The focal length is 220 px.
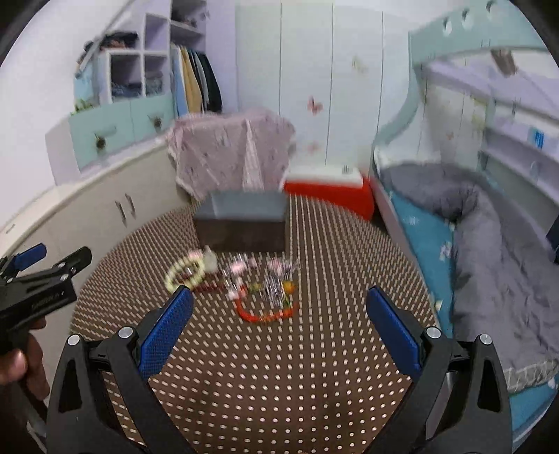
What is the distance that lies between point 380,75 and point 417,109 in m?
0.40

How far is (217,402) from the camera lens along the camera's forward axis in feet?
0.49

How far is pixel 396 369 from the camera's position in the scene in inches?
6.62

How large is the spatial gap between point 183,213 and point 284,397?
41.6 centimetres

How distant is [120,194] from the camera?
2.419ft

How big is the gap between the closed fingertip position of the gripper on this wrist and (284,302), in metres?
0.14

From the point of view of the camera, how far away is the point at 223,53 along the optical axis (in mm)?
1225

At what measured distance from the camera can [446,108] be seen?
3.810 ft

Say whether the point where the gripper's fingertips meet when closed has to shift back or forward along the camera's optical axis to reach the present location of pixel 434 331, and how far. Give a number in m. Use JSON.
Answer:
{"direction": "back", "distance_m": 0.068}

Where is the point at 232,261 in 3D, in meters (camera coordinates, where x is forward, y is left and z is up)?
(0.324, 0.070, -0.052)

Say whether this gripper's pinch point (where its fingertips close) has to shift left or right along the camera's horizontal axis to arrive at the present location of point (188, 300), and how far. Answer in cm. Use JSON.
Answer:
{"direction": "left", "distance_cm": 4.9}

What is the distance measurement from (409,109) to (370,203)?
0.85 meters

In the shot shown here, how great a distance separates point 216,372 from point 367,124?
1.76 m

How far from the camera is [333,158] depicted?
165.7 centimetres

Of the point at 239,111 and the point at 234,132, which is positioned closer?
the point at 234,132

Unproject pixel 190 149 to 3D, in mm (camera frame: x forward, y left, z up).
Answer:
(1067, 483, 431)

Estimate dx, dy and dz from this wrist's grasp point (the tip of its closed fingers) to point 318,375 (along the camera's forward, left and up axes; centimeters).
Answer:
(4.7, -3.9, -11.1)

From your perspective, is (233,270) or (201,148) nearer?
(233,270)

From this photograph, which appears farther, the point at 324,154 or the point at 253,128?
the point at 324,154

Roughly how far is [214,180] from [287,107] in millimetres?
876

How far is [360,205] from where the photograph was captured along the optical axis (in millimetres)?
1470

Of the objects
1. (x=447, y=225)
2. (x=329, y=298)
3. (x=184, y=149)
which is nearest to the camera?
(x=329, y=298)

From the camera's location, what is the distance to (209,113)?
1.28 metres

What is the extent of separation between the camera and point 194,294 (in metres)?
0.27

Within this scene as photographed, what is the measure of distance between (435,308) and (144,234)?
82.6 centimetres

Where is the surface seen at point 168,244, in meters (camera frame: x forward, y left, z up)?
(0.360, 0.201, -0.031)

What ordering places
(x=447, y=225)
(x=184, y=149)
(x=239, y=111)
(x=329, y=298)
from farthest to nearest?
1. (x=239, y=111)
2. (x=184, y=149)
3. (x=447, y=225)
4. (x=329, y=298)
